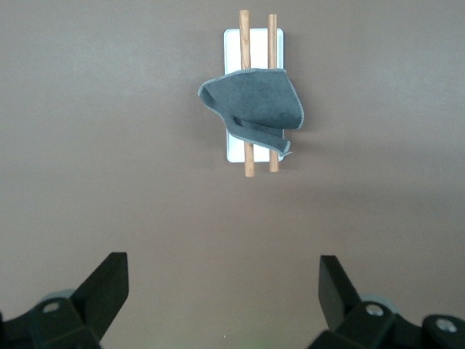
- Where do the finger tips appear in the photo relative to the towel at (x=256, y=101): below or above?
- Below
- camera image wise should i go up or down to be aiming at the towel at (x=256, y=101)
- Up
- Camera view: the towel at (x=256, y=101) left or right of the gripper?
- Right
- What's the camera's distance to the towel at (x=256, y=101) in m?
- 0.472 meters
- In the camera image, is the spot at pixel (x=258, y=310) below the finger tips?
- Yes
